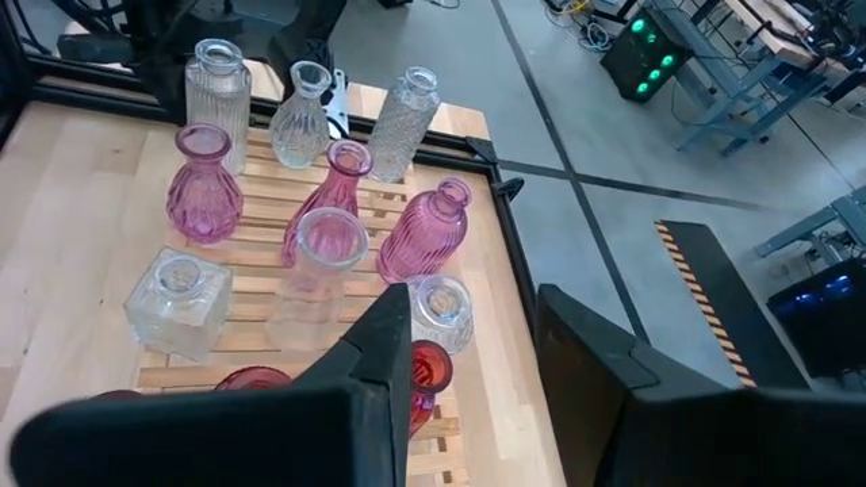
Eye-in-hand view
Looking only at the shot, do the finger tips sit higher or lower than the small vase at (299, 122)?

The finger tips are lower in the shot.

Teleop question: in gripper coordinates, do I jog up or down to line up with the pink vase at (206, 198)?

Move the gripper down.

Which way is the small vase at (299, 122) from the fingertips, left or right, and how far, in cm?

That's 14.5cm left.

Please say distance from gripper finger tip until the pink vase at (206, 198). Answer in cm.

Estimated at 31.3cm.

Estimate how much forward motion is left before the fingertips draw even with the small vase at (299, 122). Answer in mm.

I'd say 363mm.

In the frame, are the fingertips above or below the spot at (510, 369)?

In the frame, the fingertips are above the spot at (510, 369).

